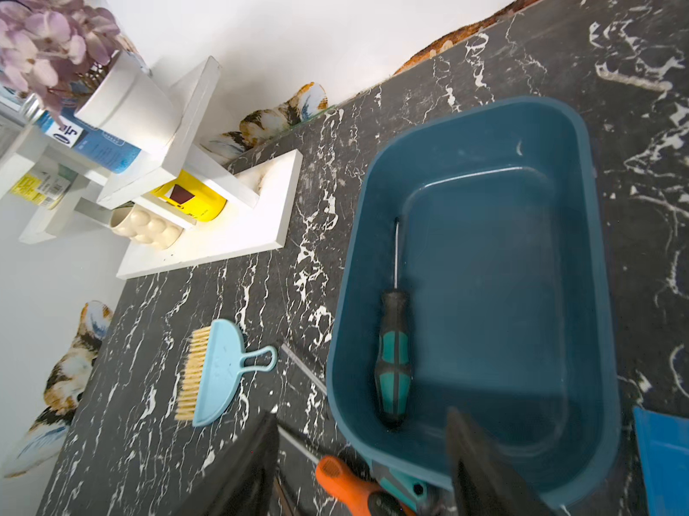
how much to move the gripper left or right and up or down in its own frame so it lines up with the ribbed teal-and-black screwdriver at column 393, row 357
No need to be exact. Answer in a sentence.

The in-plane displacement from the gripper axis to the ribbed teal-and-black screwdriver at column 393, row 357 amounts to 23 millimetres right and 75 millimetres down.

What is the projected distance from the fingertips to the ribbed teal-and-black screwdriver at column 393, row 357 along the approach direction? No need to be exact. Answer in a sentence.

Projected onto the approach axis, the distance from the fingertips to the ribbed teal-and-black screwdriver at column 393, row 357 comes to 108 millimetres.

